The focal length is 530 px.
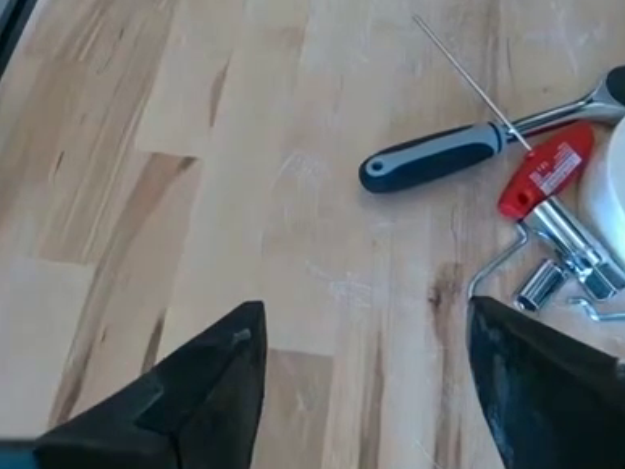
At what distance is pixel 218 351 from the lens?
0.254 ft

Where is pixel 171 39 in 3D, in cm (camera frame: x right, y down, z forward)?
(-9.1, -12.6, 34.0)

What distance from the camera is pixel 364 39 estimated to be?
0.34 m

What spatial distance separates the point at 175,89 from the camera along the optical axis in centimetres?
32.4

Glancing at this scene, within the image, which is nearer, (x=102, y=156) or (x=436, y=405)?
(x=436, y=405)

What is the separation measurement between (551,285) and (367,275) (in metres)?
0.09

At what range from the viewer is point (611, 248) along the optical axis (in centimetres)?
26.3

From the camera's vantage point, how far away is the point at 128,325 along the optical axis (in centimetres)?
26.7

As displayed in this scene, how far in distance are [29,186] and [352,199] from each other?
184 millimetres

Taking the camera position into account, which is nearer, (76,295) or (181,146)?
(76,295)

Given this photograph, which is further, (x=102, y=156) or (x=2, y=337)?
(x=102, y=156)

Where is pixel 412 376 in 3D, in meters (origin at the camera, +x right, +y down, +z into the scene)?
(0.049, 0.069, 0.257)

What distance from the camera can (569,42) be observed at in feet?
1.11

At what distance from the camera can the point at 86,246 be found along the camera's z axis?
0.28 m

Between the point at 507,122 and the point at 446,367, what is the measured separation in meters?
0.14

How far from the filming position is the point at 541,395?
7.8cm

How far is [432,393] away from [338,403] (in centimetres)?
4.6
